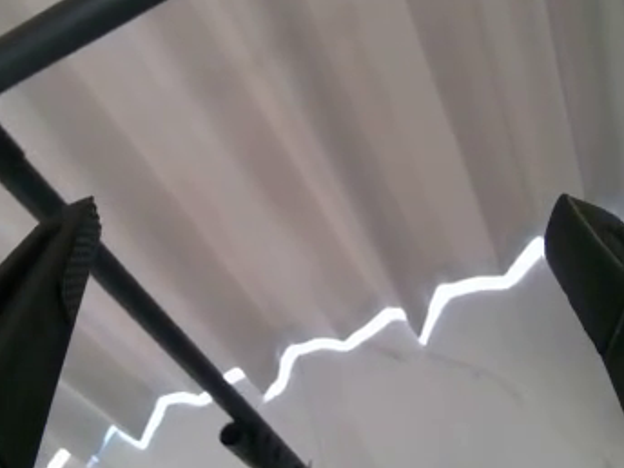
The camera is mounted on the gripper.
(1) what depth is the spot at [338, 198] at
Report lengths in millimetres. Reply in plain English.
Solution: I'd estimate 1170 millimeters.
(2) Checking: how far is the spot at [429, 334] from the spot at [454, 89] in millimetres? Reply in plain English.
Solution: Straight line: 580 millimeters.
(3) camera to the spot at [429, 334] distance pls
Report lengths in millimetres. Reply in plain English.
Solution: Around 1380 millimeters.
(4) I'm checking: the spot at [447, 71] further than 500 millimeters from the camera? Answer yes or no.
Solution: Yes.
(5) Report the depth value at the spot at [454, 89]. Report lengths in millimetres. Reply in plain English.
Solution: Roughly 1074 millimeters from the viewpoint.
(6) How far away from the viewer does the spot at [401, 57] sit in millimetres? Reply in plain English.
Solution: 1012 millimeters, roughly.
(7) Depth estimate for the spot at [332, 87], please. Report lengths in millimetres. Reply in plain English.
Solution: 1017 millimeters from the camera.
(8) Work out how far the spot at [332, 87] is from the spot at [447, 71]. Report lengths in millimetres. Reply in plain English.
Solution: Somewhere around 206 millimeters.
